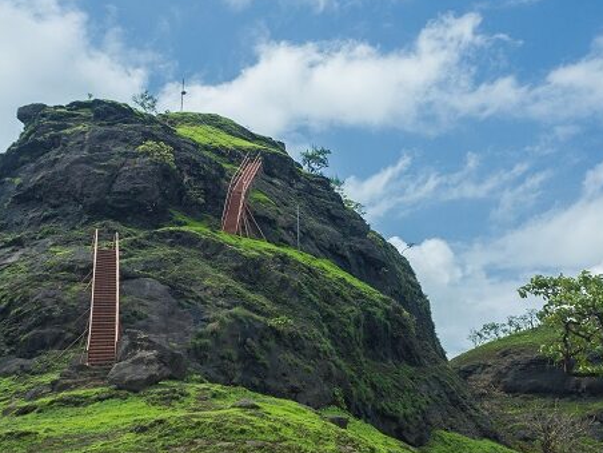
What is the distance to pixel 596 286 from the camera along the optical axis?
19329 mm

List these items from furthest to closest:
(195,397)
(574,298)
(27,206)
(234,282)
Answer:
(27,206) > (234,282) > (195,397) > (574,298)

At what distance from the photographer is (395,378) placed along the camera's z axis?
53.7m

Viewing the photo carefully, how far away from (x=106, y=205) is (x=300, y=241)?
23.4 m

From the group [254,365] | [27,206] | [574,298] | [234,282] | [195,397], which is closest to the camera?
[574,298]

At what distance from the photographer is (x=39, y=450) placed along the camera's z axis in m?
24.6

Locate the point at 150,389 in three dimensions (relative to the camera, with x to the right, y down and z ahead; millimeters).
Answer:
(-6604, 7200, 31988)

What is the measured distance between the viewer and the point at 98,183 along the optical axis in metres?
58.2

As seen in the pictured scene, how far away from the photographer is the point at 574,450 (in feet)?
181

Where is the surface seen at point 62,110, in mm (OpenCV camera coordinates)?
(-23981, -11783, 73847)

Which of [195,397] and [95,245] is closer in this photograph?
[195,397]

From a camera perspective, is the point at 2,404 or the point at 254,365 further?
the point at 254,365

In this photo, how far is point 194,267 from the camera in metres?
47.7

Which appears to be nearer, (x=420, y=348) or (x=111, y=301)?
(x=111, y=301)

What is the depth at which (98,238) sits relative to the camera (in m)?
51.3

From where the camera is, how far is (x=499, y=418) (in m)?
71.4

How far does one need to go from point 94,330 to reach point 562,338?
83.5ft

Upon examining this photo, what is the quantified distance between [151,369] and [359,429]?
37.2 feet

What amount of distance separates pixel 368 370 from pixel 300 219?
30828 millimetres

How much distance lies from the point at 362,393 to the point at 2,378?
2229 centimetres

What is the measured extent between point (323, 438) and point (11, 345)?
2015cm

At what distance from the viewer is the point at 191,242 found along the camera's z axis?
52365mm

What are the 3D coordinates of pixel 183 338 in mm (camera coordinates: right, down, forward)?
(-6306, 6080, 38974)
